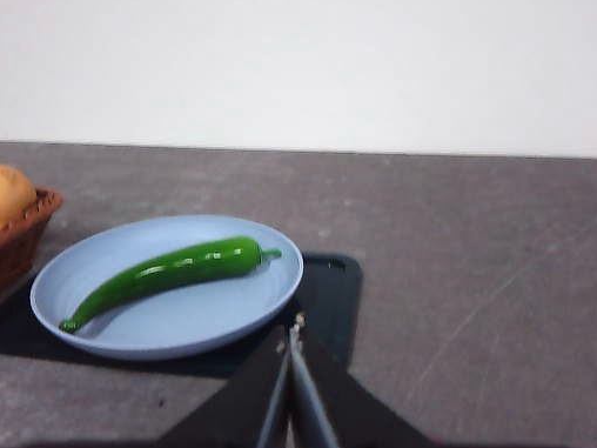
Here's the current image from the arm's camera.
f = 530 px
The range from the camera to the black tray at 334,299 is 40.9 centimeters.
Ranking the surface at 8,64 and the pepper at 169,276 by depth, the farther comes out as the surface at 8,64.
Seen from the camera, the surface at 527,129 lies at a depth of 70.6 centimeters.
